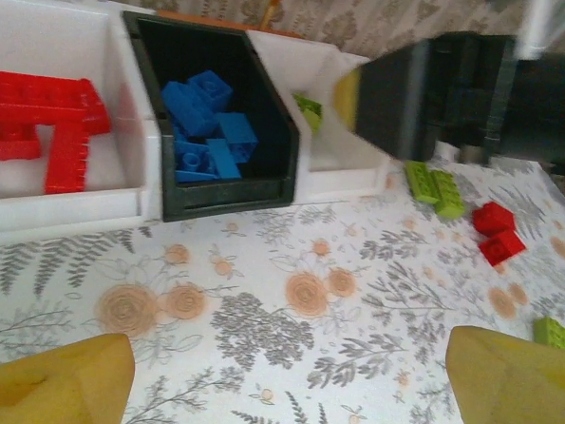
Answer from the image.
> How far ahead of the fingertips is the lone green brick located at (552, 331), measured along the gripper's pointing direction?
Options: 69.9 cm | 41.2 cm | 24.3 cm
24.3 cm
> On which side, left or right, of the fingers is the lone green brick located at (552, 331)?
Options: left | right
right
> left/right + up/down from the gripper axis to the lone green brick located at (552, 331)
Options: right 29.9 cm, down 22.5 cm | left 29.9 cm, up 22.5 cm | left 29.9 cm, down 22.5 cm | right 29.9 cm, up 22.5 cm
right 29.9 cm, down 22.5 cm
